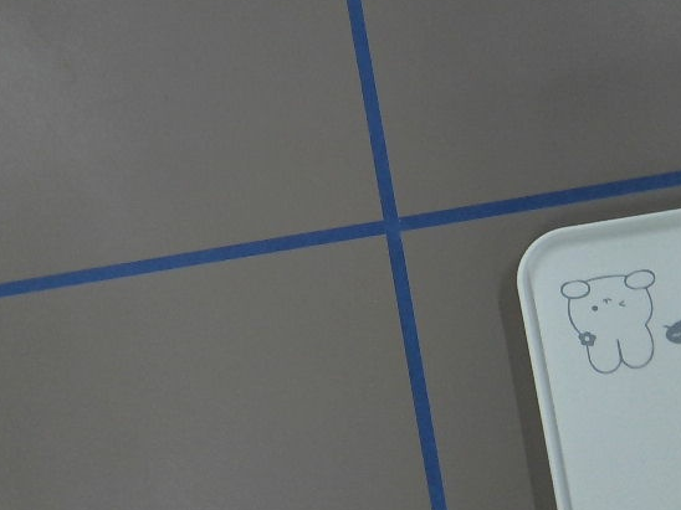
**Question:** The point at (252, 339) — depth? Round it.
**Answer:** Approximately 40 centimeters.

**Question:** Tell me the distance between the point at (544, 348) and the point at (542, 22). Round it.
**Answer:** Approximately 22 centimeters.

**Question:** What is the direct line distance between the point at (390, 431) and the point at (501, 166)? Round it.
**Answer:** Approximately 19 centimeters.

**Question:** Measure the point at (252, 339) to the point at (383, 475), straight line. Round it.
**Answer:** Approximately 13 centimeters.

**Question:** Could you estimate how far the point at (501, 166) is from the camera? Round it.
**Answer:** Approximately 39 centimeters.

**Question:** What's the range from the camera to the point at (172, 365)? Round it.
**Answer:** Approximately 40 centimeters.

